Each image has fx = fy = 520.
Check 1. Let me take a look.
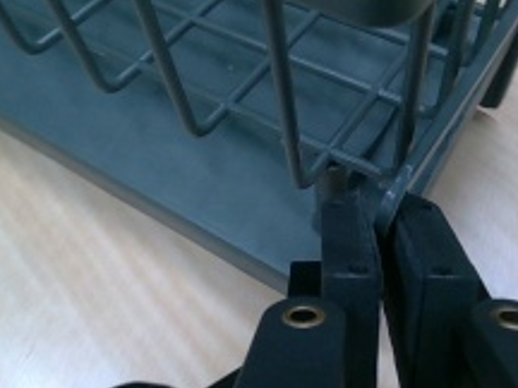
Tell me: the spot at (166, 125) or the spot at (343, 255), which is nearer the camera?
spot at (343, 255)
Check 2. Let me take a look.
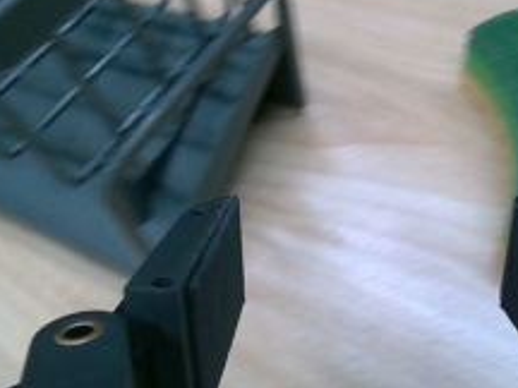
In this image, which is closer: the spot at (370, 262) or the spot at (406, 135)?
spot at (370, 262)
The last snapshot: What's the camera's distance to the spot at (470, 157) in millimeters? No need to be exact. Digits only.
184
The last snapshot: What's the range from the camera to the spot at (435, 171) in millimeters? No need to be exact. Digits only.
183
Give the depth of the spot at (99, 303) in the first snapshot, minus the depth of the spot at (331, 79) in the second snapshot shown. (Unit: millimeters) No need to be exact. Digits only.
-62
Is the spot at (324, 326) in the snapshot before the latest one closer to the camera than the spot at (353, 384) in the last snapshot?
yep
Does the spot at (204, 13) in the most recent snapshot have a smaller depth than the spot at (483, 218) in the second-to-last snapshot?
nope
